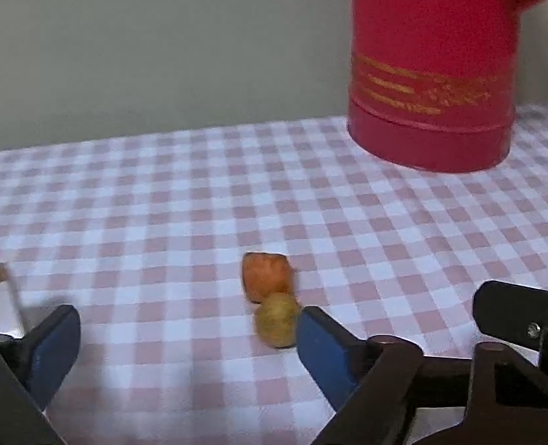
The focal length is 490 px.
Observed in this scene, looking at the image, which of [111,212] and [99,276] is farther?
[111,212]

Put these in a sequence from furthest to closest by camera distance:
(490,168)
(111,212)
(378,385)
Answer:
(490,168) → (111,212) → (378,385)

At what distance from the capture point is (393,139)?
1.266ft

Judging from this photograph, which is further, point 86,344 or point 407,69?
point 407,69

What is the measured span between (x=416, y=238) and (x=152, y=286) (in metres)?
0.170

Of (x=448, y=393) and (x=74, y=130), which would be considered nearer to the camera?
(x=448, y=393)

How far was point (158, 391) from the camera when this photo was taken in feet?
0.722

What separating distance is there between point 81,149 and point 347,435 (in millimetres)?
417

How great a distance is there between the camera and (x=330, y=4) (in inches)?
17.22

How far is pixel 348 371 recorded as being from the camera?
11.1 cm

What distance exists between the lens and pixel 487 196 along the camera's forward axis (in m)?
0.352

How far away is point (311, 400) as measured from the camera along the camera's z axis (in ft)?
0.713

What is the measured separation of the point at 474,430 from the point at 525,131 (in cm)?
44.8

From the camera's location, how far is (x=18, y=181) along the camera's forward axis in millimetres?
382

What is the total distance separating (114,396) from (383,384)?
0.551 ft

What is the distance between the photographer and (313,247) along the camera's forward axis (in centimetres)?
31.0

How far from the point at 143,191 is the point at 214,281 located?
0.118 meters

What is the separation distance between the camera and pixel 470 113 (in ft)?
1.167

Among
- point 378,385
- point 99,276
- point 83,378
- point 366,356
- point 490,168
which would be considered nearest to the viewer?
point 378,385

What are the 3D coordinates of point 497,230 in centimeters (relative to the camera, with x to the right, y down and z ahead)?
(15.6, 0.7, 31.8)

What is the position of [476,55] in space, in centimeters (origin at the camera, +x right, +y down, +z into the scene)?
(15.5, -11.9, 33.2)

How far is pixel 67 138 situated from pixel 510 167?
1.401 feet

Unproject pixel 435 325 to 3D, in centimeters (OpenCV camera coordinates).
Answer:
(8.8, 5.5, 25.3)
